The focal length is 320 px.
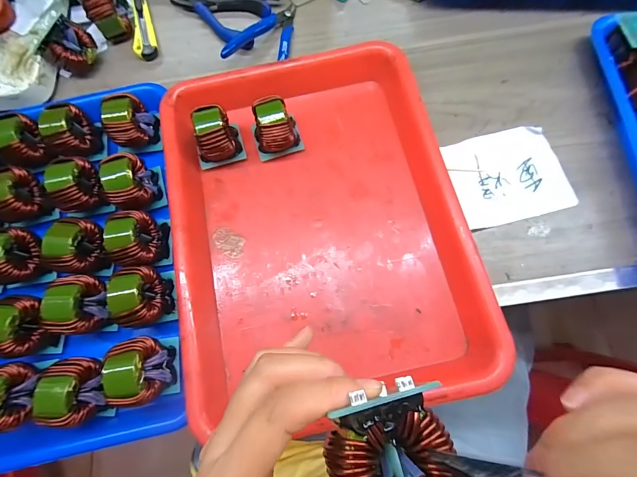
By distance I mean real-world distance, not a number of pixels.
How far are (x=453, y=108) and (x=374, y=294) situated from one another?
0.731 feet

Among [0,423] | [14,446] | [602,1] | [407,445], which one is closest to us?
[407,445]

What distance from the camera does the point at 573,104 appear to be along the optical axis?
1.150ft

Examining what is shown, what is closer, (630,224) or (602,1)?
(630,224)

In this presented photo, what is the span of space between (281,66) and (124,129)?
165 millimetres

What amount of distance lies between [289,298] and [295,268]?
2.9 cm

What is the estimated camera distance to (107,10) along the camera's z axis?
1.178 ft

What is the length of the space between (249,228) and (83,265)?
0.15m

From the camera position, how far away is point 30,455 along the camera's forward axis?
252 mm

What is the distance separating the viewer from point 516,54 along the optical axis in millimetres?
371

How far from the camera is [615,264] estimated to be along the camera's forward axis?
0.967ft

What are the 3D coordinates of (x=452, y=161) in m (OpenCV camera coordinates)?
(0.138, -0.079, 0.329)

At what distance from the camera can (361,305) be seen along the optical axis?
287 millimetres

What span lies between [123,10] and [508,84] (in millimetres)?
457

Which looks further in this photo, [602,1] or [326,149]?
[602,1]

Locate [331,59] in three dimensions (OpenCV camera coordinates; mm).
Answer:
(13, -181, 323)

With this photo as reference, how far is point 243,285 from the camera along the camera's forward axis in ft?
0.98

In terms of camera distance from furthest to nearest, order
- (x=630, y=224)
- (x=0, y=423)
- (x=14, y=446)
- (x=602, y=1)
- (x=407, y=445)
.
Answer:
(x=602, y=1)
(x=630, y=224)
(x=14, y=446)
(x=0, y=423)
(x=407, y=445)

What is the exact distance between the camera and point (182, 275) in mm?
269

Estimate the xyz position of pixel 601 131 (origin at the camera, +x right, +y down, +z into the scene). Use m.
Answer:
(0.300, -0.113, 0.339)

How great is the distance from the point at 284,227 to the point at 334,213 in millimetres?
51

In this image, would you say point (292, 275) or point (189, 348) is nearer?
point (189, 348)

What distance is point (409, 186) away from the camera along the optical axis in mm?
316
